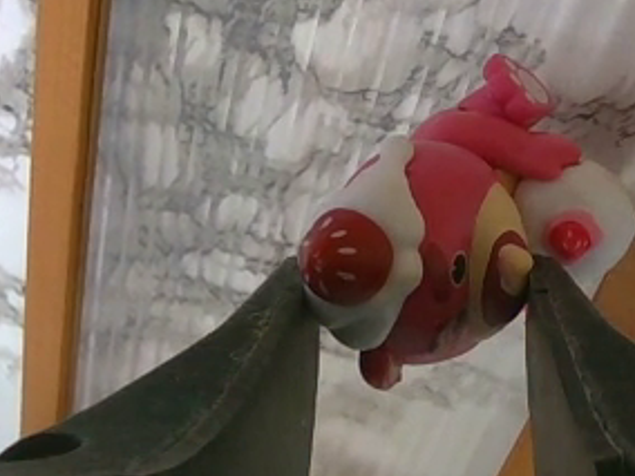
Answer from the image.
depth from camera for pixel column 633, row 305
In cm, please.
16.2 cm
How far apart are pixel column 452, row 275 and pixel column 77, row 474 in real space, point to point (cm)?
7.1 cm
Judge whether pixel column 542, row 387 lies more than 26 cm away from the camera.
no
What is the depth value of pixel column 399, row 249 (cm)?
12.5 cm
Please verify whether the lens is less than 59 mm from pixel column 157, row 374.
no
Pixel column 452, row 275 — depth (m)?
0.130 m
